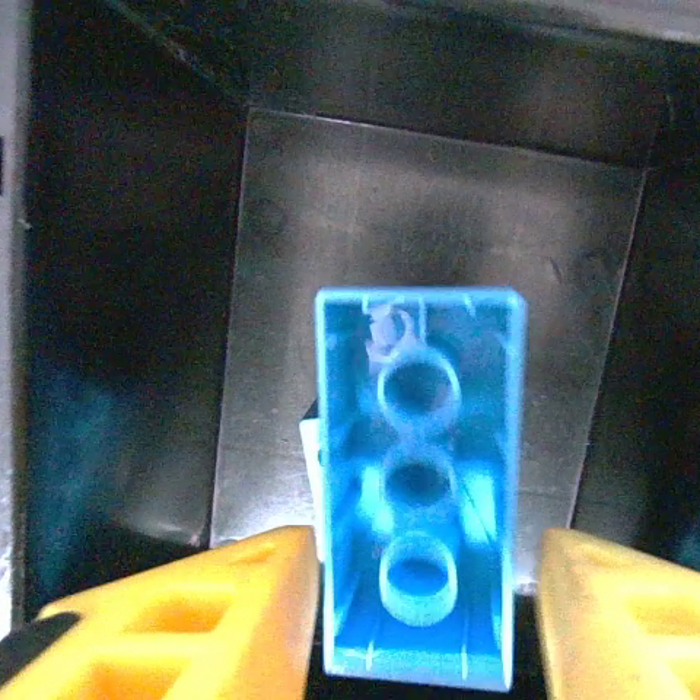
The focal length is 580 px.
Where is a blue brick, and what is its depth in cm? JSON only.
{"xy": [420, 439], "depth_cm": 8.9}
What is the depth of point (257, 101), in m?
0.13
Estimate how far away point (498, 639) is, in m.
0.09
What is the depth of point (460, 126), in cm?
12.6
